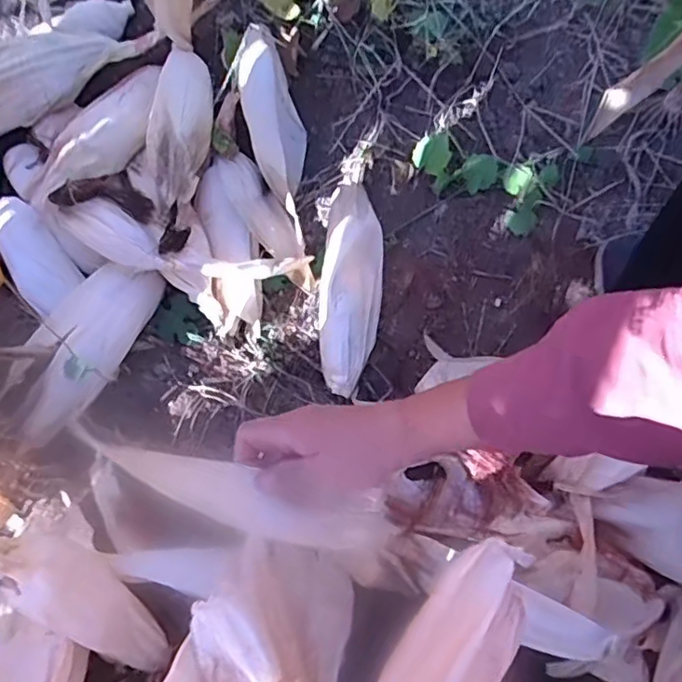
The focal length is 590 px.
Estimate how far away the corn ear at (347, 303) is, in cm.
68.0
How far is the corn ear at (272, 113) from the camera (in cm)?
69.4
